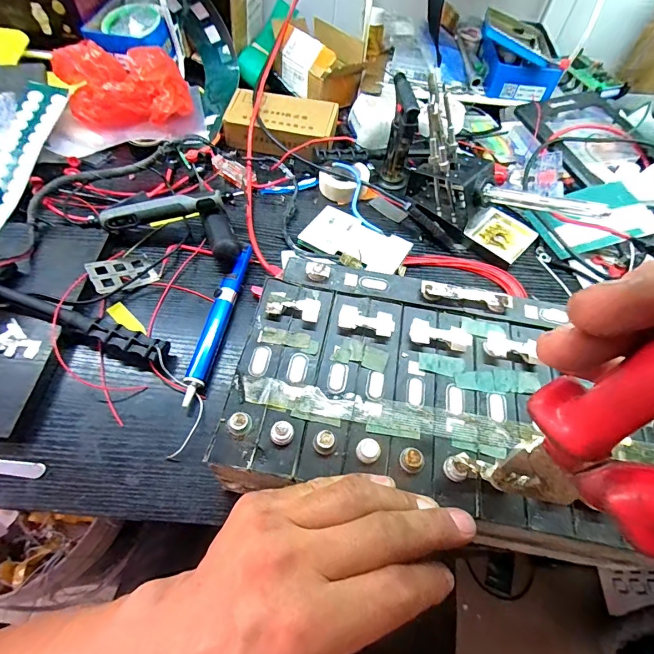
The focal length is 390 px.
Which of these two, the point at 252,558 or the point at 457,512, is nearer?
the point at 252,558

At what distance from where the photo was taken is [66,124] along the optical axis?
519 mm

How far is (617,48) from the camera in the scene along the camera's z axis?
0.687 metres

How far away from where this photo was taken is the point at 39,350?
1.175 ft

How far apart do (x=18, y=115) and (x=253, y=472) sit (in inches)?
21.44

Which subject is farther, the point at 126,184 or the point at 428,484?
the point at 126,184

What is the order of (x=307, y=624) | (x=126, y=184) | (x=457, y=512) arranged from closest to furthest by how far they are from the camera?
1. (x=307, y=624)
2. (x=457, y=512)
3. (x=126, y=184)

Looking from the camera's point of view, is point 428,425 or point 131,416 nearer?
point 428,425

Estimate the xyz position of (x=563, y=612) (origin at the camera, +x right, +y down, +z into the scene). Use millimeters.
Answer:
(514, 620, 847)

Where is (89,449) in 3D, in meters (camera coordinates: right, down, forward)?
(-0.204, 0.105, 0.334)

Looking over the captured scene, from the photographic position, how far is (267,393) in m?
0.265

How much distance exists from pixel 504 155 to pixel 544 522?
0.515m

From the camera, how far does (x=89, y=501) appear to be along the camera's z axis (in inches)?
12.28

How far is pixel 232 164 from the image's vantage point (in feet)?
1.763

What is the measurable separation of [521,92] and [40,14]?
27.95 inches

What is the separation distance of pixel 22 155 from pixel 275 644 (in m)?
0.577

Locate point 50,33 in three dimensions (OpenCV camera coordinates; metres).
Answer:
(-0.405, -0.431, 0.571)

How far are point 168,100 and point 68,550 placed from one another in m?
0.670

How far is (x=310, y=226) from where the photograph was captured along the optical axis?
1.544 ft

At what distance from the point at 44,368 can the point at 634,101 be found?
0.879 m

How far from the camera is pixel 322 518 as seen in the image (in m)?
0.193

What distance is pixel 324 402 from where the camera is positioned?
266 millimetres

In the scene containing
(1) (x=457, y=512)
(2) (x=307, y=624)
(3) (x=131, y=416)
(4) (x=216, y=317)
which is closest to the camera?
(2) (x=307, y=624)
